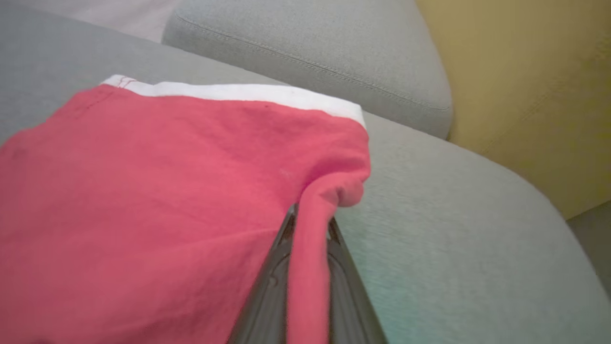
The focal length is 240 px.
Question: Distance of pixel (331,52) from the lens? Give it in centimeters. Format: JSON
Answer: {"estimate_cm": 38.7}

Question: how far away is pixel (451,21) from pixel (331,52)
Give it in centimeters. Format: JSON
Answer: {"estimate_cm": 47.1}

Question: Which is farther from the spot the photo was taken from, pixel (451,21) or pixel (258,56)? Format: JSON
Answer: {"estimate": "pixel (451,21)"}

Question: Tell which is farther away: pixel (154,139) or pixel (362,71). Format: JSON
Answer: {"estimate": "pixel (362,71)"}

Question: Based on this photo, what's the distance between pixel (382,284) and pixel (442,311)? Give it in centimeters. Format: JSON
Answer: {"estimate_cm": 4.3}

